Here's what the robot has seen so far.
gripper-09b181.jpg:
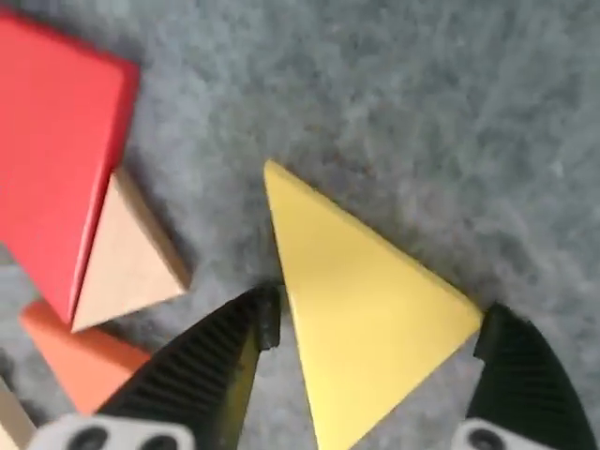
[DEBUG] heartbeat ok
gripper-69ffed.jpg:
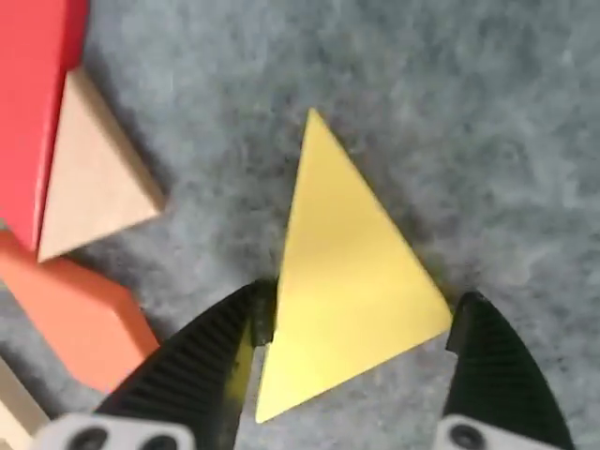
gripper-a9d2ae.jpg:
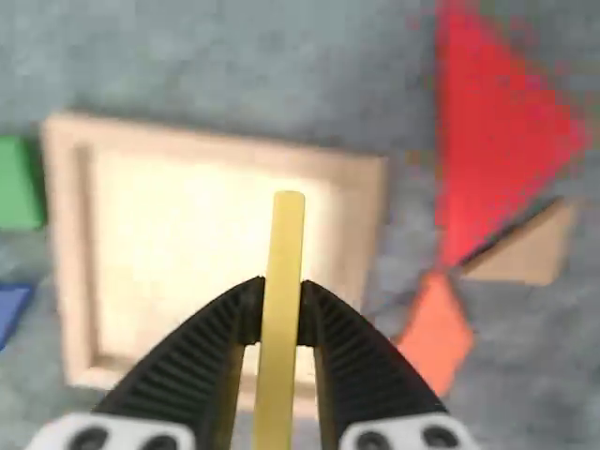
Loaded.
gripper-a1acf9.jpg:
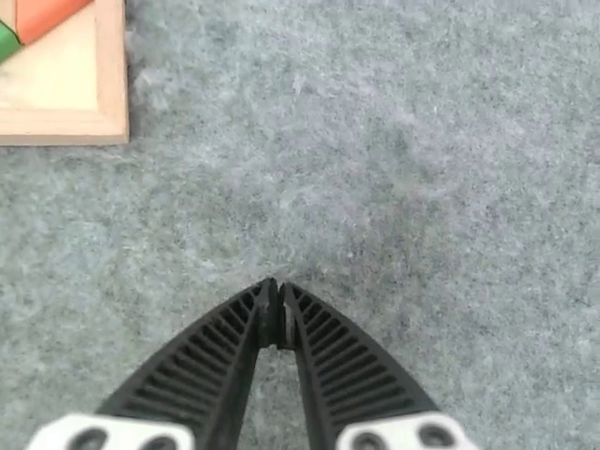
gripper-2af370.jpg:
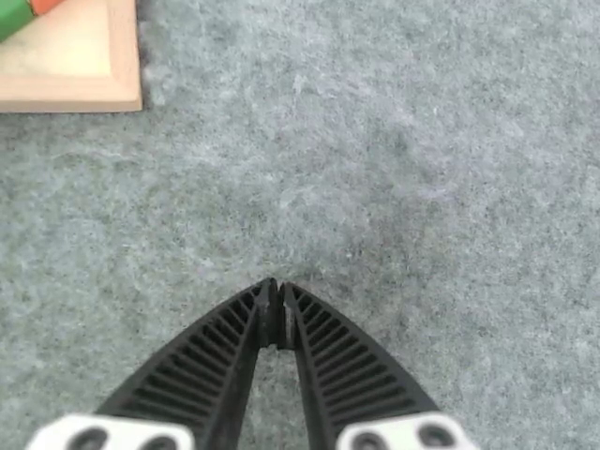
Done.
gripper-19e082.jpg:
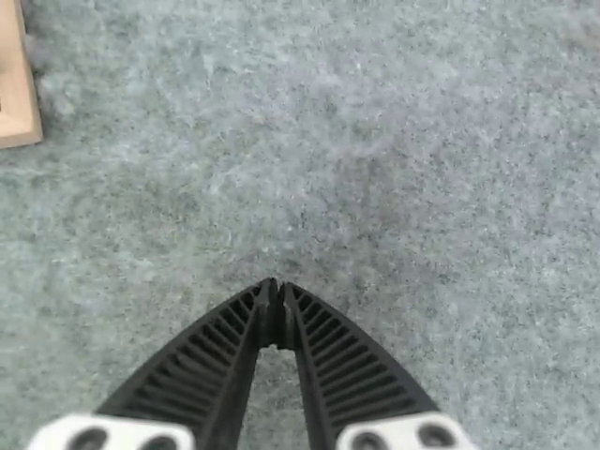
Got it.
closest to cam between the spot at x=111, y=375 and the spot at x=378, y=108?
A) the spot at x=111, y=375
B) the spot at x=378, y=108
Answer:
A
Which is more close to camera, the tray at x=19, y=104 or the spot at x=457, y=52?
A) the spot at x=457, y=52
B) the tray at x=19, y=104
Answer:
B
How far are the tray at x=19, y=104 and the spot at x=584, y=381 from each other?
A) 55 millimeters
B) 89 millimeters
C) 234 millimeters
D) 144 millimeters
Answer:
C
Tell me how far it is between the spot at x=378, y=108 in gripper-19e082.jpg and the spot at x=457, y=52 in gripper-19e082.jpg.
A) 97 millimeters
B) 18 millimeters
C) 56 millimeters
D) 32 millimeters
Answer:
C
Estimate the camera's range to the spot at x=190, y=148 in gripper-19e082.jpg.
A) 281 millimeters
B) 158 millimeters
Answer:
B
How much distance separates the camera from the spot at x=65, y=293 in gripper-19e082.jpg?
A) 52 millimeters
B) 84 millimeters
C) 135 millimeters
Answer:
C
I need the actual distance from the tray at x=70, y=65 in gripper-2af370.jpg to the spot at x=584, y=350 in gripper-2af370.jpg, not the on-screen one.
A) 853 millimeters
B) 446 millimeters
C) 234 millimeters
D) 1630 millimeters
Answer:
C
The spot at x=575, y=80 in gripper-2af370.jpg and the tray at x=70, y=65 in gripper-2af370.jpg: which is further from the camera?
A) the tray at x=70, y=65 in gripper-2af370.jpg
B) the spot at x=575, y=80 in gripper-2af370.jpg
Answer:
B
